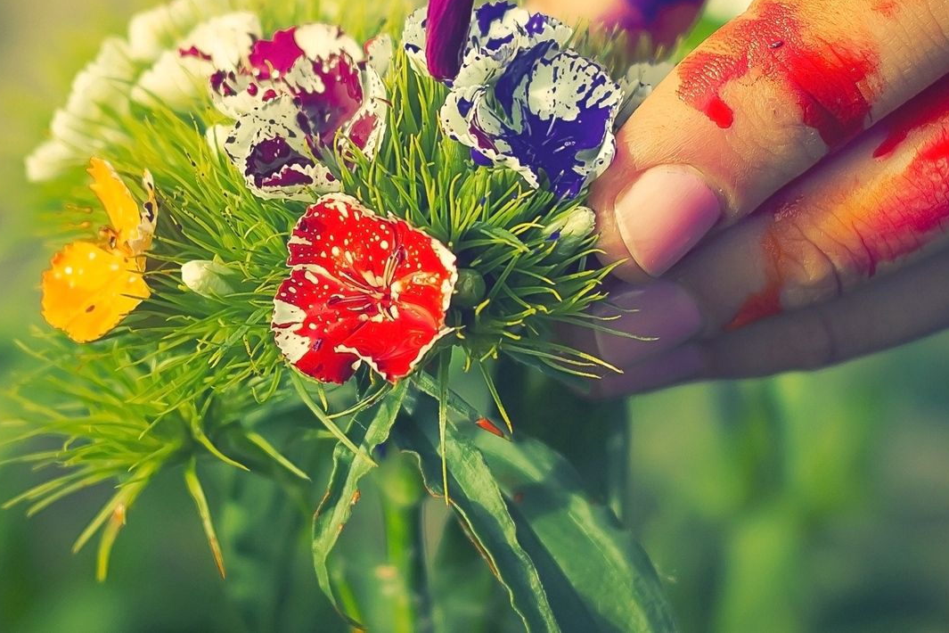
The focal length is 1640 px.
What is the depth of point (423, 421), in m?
0.201
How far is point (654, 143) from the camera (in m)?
0.198
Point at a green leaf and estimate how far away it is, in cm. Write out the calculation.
Pixel: (478, 506)
Edges: (415, 404), (553, 632)
Size in pixels = √((553 − 415)² + (632 − 404)²) = 267 px
Physical size ≈ 3.1 cm
Distance from the camera = focal length × physical size ÷ size in pixels = 1640 × 3.1 ÷ 267 = 19.0 cm
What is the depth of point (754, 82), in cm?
20.1
